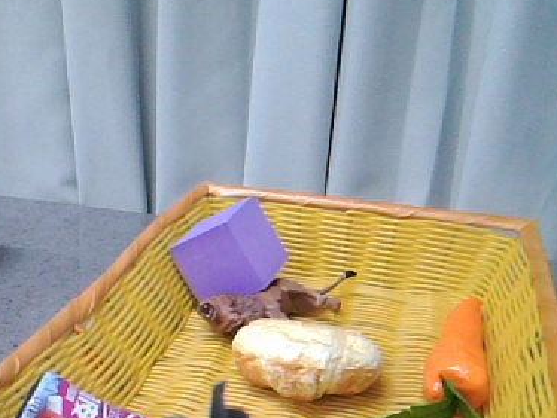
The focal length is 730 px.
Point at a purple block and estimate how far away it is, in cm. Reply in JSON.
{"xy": [234, 250], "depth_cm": 54.0}
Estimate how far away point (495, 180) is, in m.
0.707
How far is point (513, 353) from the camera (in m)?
0.467
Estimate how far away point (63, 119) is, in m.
0.813
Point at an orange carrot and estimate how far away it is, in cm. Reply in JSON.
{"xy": [459, 360], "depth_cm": 45.5}
